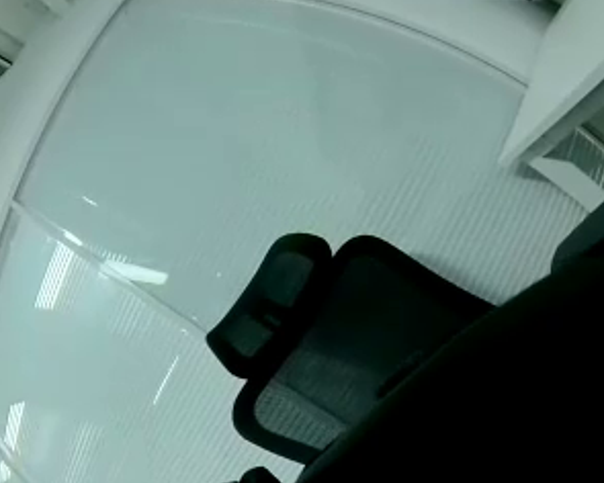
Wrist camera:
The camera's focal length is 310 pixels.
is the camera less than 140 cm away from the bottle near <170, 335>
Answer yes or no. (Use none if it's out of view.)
none
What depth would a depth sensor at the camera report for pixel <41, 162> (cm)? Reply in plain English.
Pixel <41, 162> is at a depth of 114.9 cm.
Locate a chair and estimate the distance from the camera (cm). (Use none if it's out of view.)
<330, 340>, 65.3 cm
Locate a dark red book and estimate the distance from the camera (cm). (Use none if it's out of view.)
none
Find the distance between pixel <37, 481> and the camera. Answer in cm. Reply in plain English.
The camera is separated from pixel <37, 481> by 82.0 cm.
